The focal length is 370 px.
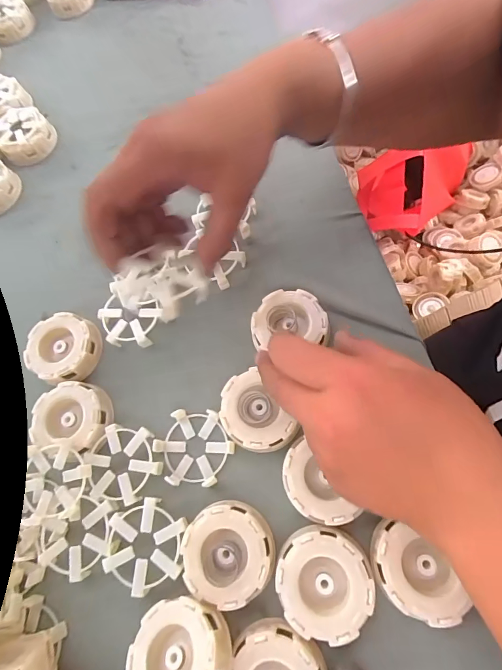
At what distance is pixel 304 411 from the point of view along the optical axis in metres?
0.20

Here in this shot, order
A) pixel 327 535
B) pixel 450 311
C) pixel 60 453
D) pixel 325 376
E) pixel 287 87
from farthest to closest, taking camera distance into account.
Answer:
pixel 450 311
pixel 60 453
pixel 327 535
pixel 287 87
pixel 325 376

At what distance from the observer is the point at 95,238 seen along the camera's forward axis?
22.5 centimetres

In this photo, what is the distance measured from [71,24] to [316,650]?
0.71m

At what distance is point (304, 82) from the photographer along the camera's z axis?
0.751ft

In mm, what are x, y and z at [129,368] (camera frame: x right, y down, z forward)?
(-105, 29, 319)

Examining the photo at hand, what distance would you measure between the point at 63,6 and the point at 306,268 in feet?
1.56

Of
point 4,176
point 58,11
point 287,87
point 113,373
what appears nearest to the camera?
point 287,87

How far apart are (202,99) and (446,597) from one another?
0.33 metres

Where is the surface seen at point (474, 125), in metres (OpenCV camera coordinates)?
(0.182, -0.170, 0.301)

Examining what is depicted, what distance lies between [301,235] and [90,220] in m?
0.19

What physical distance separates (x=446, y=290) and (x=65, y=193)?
632 mm

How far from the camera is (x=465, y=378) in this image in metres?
0.32

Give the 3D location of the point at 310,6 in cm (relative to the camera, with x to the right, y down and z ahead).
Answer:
(21.4, -118.7, 133.5)

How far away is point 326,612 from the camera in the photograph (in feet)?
0.75

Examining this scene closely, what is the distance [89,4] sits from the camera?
1.570 feet

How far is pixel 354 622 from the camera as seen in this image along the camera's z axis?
8.85 inches

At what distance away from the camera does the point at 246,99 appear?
216mm

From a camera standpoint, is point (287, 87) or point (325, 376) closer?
point (325, 376)

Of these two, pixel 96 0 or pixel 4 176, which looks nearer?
pixel 4 176

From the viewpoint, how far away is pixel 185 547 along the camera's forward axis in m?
0.25

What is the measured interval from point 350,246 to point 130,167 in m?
0.20

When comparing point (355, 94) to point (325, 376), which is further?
point (355, 94)
